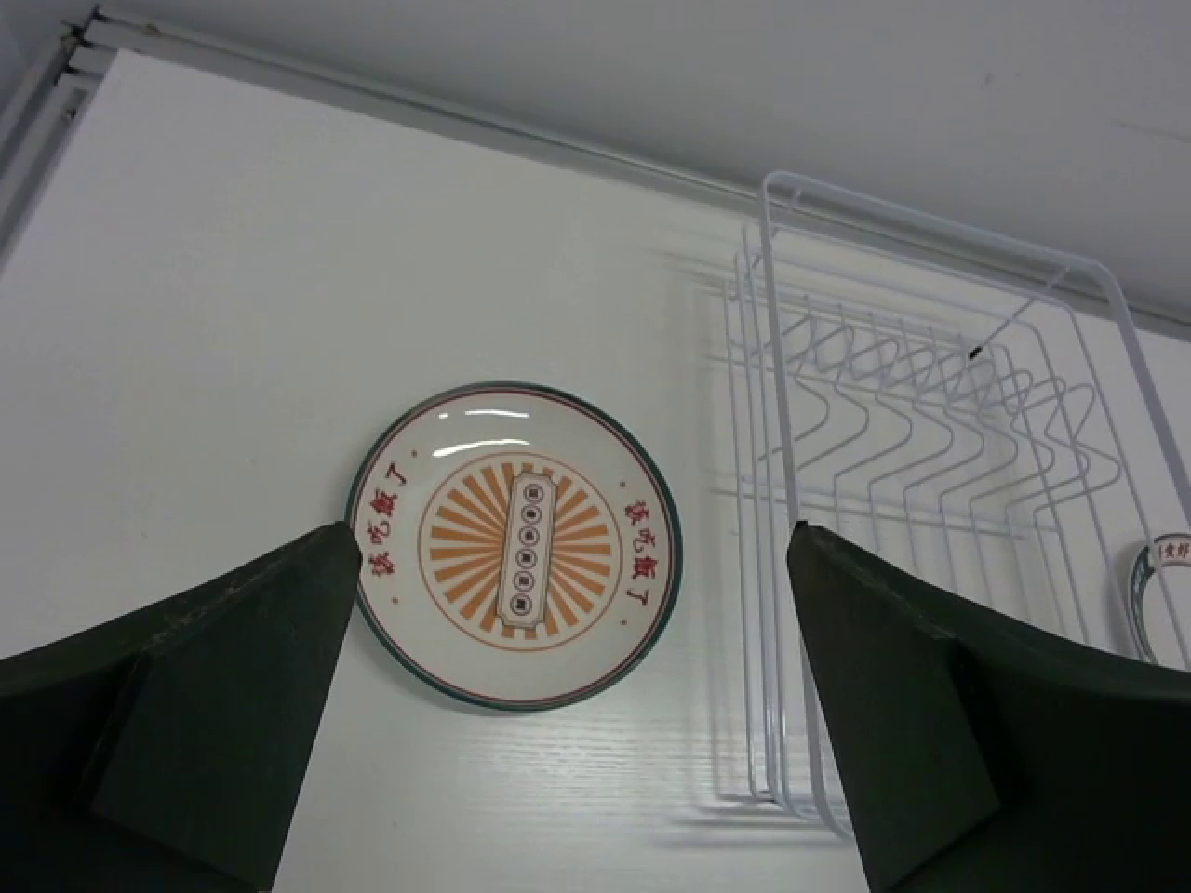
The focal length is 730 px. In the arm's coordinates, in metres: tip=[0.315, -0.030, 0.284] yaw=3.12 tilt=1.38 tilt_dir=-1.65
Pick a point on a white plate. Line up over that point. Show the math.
White plate: pixel (514, 521)
Going straight down, the gripper lands at: (426, 728)
Gap right in the picture ≈ 0.039 m
Gap up in the picture ≈ 0.119 m
Picture right, in the arm's axes = (cos(yaw), sin(yaw)) = (cos(3.12), sin(3.12)) = (-1.000, 0.022)
Picture up, in the arm's axes = (-sin(yaw), cos(yaw)) = (-0.022, -1.000)
Move = gap right · picture right + gap up · picture up = 0.039 · (-1.000, 0.022) + 0.119 · (-0.022, -1.000) = (-0.042, -0.118) m
Target = tip + move = (0.315, -0.030) + (-0.042, -0.118) = (0.273, -0.148) m
Length of the move = √((-0.042)² + (-0.118)²) = 0.125 m
Lined up before the move (within 0.02 m)? 0.125 ≥ 0.02, so no
